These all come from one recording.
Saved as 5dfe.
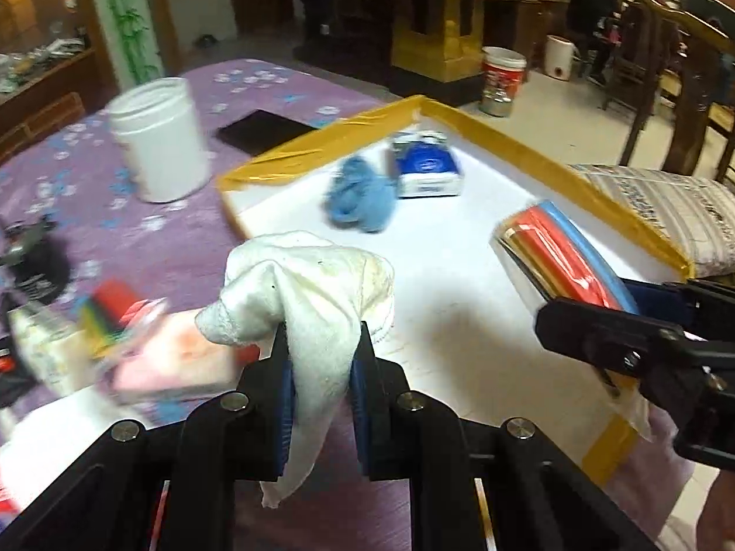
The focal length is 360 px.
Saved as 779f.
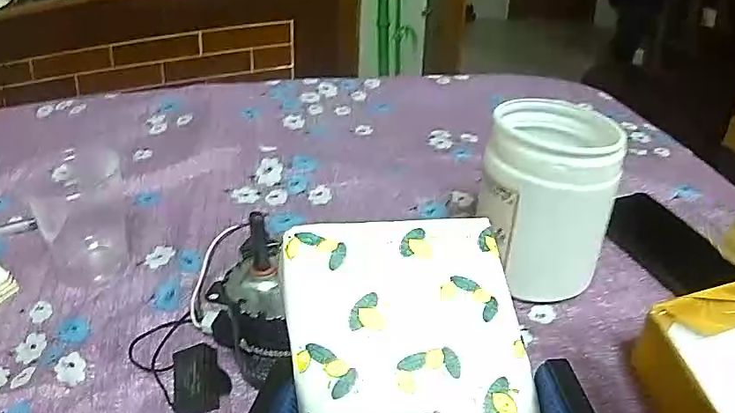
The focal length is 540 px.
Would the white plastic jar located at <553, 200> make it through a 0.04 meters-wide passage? No
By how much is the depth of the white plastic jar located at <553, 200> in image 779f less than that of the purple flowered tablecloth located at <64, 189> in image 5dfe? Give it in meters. 0.088 meters
